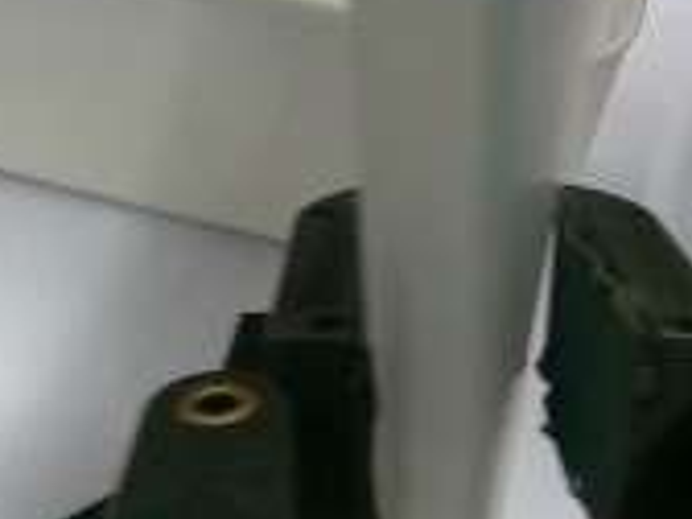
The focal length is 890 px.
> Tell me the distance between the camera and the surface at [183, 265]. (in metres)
0.271 m
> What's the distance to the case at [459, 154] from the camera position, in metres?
0.063 m
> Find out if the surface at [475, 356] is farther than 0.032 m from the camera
yes
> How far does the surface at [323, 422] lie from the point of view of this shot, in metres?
0.081 m
